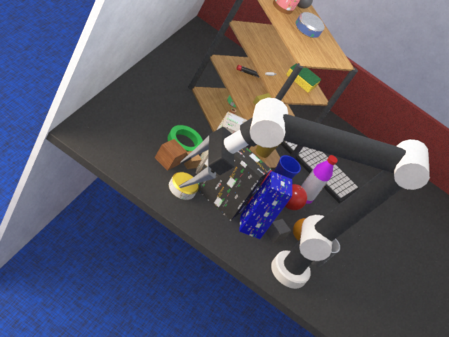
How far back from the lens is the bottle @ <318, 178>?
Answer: The bottle @ <318, 178> sits about 8.9 ft away.
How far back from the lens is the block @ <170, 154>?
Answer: The block @ <170, 154> sits about 8.4 ft away.
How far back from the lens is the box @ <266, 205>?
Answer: The box @ <266, 205> sits about 8.1 ft away.
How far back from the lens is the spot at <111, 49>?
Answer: The spot at <111, 49> sits about 8.2 ft away.
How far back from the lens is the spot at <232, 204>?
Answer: The spot at <232, 204> sits about 8.3 ft away.
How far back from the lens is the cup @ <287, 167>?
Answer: The cup @ <287, 167> sits about 9.2 ft away.
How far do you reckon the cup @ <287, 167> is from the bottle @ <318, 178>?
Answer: I get 0.4 ft.
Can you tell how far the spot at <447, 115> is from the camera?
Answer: Maybe 16.4 ft.
